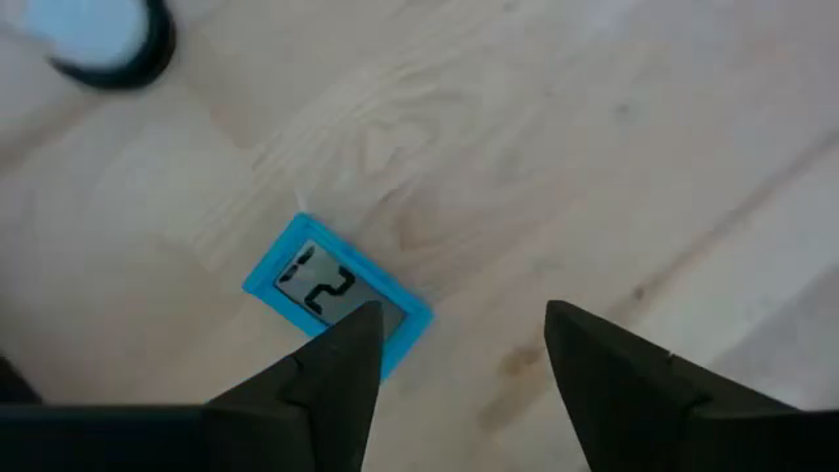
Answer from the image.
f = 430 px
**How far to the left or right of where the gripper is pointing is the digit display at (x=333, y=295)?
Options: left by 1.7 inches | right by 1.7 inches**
left by 1.7 inches

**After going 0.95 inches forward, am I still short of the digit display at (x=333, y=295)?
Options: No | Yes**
Yes

